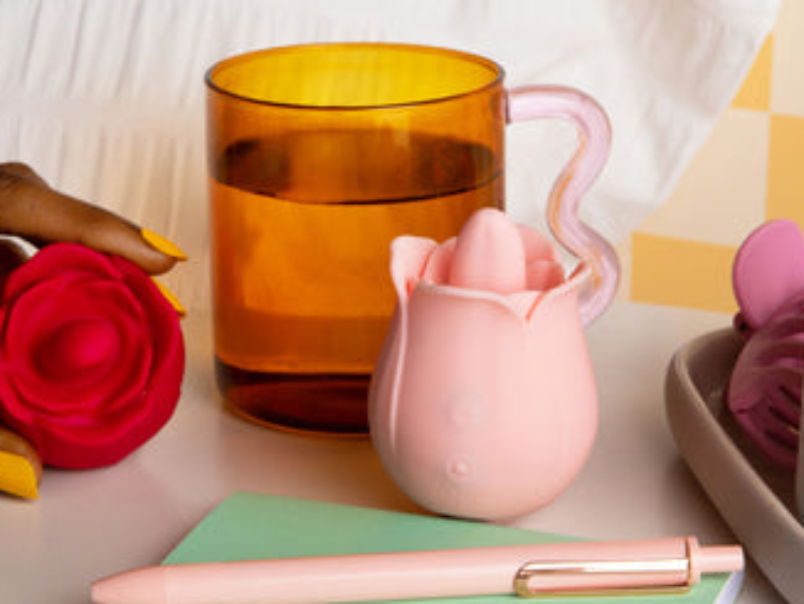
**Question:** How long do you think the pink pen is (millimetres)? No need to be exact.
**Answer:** 144 mm

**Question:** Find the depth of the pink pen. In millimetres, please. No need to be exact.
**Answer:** 539 mm

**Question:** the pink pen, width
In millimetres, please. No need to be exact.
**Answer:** 10 mm

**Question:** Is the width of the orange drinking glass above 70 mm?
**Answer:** Yes

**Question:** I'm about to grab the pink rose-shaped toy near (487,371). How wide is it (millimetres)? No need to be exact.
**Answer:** 50 mm

